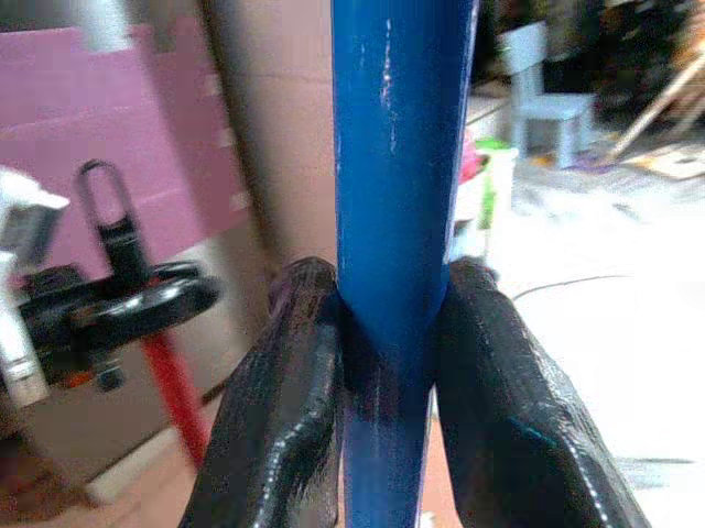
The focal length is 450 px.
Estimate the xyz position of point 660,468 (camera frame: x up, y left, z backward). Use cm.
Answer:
(-41.7, -60.5, -88.3)

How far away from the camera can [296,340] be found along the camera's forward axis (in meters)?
0.068

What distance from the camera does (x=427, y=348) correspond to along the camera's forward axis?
0.082 meters

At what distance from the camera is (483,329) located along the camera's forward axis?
7.2 centimetres

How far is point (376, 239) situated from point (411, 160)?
0.044 feet

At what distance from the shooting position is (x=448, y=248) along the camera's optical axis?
75 millimetres

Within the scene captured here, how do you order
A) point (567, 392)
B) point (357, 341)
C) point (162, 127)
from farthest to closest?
point (162, 127) > point (357, 341) > point (567, 392)

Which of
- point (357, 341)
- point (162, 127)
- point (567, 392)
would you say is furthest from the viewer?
point (162, 127)

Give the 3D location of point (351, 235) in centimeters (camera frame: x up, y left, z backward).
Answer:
(0.3, 0.0, -7.3)

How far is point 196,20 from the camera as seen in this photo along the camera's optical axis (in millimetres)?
835

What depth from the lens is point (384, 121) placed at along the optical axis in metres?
0.064

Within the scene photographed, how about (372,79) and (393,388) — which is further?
(393,388)

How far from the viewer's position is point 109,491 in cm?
91.6

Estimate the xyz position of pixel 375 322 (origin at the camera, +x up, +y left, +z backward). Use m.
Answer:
(-0.011, -0.004, -0.078)

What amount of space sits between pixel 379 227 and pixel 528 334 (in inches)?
1.15

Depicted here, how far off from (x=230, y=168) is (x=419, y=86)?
0.925m

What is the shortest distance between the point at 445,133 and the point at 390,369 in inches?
1.68

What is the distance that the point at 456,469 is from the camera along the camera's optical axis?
0.072 metres

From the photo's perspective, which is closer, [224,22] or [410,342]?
[410,342]

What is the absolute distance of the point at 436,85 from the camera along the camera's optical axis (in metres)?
0.062

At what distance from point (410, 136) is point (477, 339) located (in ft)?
0.109

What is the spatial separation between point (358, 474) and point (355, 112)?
0.079m

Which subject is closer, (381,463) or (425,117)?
(425,117)
